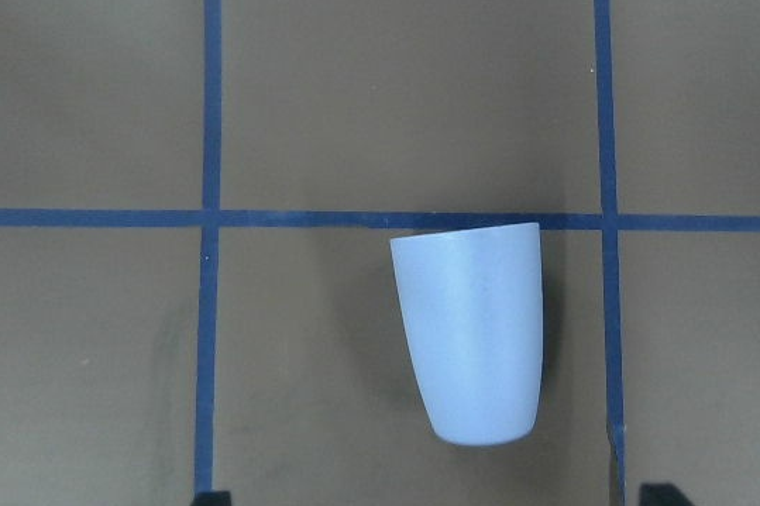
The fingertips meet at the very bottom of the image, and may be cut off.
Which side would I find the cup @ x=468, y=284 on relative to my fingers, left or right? right
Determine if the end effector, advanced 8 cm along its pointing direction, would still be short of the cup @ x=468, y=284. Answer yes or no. Yes.
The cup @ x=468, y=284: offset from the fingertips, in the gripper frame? 2.8 cm to the right / 3.3 cm up / 16.0 cm forward.
